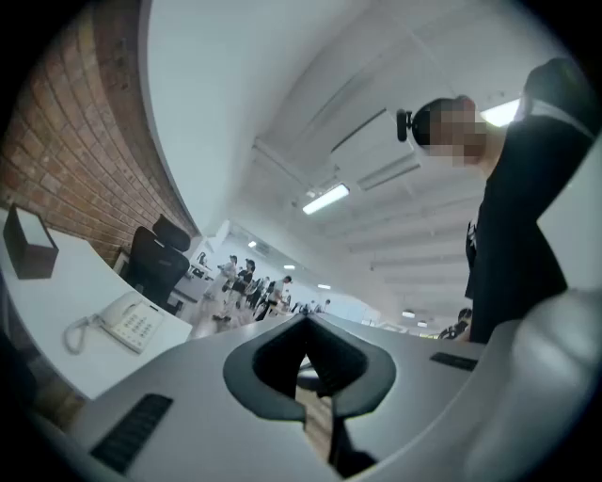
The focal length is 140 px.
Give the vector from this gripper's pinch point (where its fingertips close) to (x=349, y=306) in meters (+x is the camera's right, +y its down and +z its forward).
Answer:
(1.766, 2.397, 4.953)

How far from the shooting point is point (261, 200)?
3.610 meters

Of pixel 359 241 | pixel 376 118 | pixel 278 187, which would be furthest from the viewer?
pixel 359 241

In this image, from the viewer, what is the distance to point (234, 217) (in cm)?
323.3

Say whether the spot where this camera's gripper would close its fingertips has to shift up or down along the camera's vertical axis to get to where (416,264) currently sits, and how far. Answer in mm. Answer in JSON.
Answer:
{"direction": "down", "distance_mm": 559}

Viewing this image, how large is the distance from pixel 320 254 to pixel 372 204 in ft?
7.176

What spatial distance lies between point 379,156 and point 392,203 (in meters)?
1.283

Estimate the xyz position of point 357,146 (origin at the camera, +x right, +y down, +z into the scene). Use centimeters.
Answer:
(66.1, -116.9, 146.8)

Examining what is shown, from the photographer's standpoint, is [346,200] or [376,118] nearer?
[376,118]

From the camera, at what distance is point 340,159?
1.734 m

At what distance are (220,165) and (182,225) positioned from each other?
1.107m

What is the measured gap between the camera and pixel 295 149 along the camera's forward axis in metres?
2.160

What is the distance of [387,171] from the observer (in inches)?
63.37

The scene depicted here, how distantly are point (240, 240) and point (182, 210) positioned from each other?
3501 mm

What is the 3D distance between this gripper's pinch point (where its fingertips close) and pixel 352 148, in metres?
1.966

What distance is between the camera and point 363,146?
56.73 inches

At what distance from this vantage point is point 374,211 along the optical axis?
9.160 feet

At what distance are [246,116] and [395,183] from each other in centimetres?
235.0

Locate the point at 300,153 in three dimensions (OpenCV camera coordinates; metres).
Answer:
(-0.046, -1.532, 2.216)

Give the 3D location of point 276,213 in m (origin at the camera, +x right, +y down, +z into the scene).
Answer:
(-0.736, -0.803, 3.772)

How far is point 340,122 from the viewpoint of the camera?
1519mm

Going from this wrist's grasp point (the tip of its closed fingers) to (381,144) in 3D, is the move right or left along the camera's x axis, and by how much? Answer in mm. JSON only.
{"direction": "right", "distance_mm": 894}

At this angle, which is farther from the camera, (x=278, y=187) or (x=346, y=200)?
(x=278, y=187)

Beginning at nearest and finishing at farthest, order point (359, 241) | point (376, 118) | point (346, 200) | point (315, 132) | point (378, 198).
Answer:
point (376, 118) → point (315, 132) → point (378, 198) → point (346, 200) → point (359, 241)

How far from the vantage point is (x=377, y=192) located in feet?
7.782

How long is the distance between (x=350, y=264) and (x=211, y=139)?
485.6 cm
